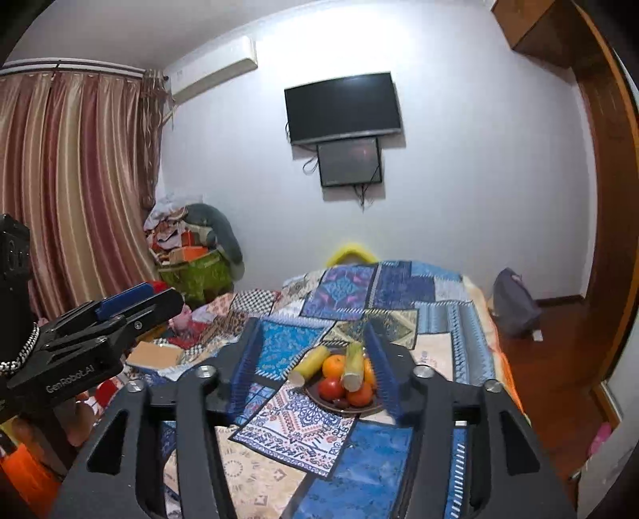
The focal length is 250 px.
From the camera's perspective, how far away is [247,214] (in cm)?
182.5

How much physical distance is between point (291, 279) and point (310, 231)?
0.714 metres

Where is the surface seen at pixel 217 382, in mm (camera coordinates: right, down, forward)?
(-35, 43, 79)

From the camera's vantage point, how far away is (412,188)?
143.5cm

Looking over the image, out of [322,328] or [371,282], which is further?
[371,282]

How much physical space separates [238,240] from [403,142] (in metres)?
1.417

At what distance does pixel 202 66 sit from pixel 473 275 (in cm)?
267.6

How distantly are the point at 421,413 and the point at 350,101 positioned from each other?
165.3 cm

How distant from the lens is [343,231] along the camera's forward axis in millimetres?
1663

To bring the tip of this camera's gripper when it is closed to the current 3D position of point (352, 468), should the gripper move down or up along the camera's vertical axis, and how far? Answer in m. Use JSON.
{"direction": "down", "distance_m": 0.257}

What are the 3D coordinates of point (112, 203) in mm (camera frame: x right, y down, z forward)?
(-1506, -471, 1362)

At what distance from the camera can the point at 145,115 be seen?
1.528 metres

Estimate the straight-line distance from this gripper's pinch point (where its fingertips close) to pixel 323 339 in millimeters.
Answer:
523

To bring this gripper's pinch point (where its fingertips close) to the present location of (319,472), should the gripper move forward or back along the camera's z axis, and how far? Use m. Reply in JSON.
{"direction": "forward", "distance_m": 0.130}

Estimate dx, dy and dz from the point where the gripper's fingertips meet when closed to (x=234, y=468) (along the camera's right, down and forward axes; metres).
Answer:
(-0.113, 0.255, 0.122)

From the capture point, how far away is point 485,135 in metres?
1.154

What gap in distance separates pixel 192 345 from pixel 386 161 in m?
1.499

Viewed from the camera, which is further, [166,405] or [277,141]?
[277,141]

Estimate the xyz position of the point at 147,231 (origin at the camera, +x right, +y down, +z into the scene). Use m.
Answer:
(-1.408, -0.294, 1.768)

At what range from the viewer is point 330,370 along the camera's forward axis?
446mm

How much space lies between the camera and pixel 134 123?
1479 mm

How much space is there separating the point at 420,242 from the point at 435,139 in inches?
27.48

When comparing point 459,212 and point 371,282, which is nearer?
point 371,282

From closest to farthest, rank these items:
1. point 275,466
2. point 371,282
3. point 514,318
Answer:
point 275,466 < point 371,282 < point 514,318

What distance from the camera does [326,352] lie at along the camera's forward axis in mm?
494

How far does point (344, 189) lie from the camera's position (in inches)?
61.84

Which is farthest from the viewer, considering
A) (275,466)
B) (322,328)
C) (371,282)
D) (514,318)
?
(514,318)
